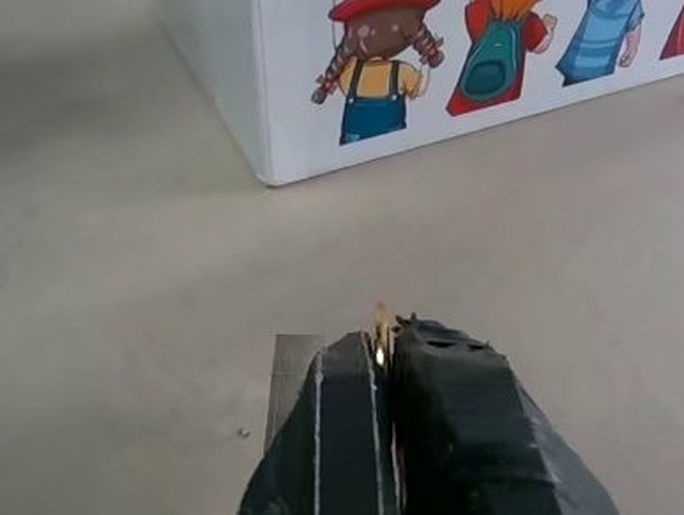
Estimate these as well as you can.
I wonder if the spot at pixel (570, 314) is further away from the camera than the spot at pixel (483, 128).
nope
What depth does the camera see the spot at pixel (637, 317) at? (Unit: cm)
14.8 centimetres
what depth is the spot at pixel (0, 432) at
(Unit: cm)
12.5 centimetres
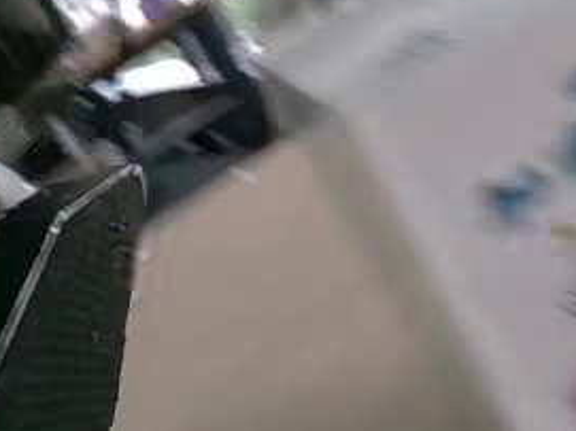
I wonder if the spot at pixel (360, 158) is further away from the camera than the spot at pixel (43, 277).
yep
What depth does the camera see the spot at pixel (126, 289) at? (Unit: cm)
9.7 centimetres
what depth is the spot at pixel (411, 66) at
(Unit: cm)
19.2 centimetres
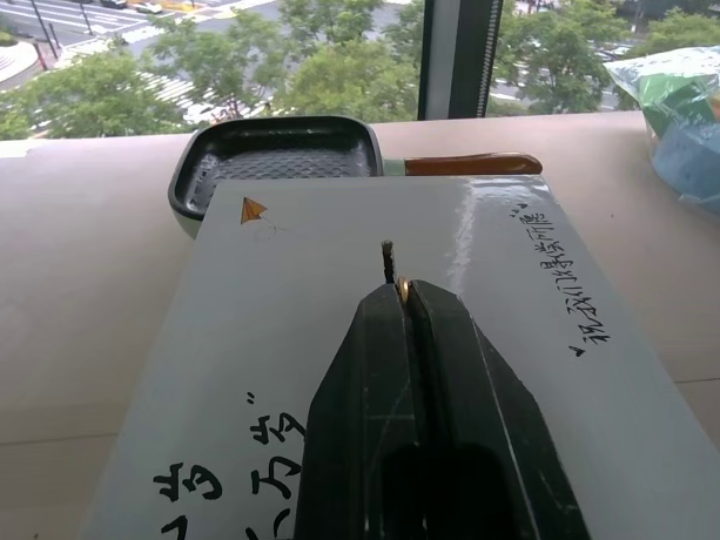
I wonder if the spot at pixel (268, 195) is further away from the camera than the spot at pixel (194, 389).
yep
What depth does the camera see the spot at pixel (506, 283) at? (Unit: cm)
12.7 centimetres
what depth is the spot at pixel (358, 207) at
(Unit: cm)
15.1 centimetres
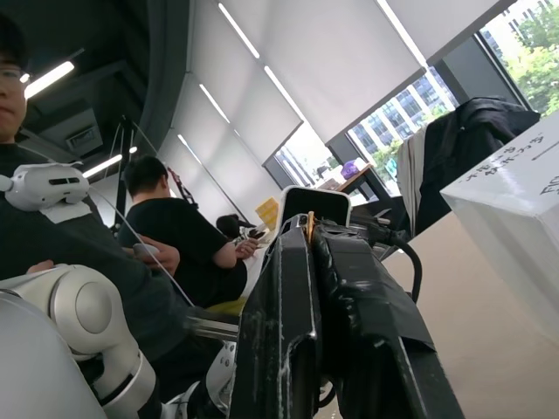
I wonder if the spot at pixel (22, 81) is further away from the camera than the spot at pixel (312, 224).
yep
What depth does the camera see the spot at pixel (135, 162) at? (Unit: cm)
128.5 centimetres
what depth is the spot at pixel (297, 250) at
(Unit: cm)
7.3 centimetres
